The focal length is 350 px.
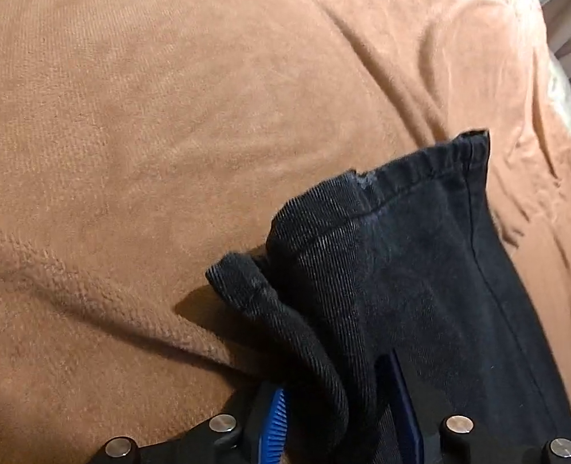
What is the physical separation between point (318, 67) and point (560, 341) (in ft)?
1.302

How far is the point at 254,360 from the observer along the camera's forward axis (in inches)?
4.07

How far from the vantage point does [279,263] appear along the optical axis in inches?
3.98

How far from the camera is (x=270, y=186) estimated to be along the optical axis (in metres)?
0.143

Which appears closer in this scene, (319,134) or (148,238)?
(148,238)

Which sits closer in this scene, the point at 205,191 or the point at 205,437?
the point at 205,437

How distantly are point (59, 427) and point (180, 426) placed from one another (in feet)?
0.117

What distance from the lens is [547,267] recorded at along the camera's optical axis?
352 millimetres

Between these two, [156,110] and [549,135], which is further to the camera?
[549,135]

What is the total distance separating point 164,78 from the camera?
0.129 metres

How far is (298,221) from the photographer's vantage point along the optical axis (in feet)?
0.328

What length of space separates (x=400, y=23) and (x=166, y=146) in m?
0.292

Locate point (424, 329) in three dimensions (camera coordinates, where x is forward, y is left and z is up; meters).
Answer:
(0.127, -0.054, -0.038)

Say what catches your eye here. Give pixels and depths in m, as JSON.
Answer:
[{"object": "orange-brown blanket", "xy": [133, 95], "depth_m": 0.116}]

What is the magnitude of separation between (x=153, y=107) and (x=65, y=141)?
3.8 centimetres

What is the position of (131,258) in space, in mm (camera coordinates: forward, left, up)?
(96, 46, -7)

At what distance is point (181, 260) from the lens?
0.108 meters

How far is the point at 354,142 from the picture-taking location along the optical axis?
193mm
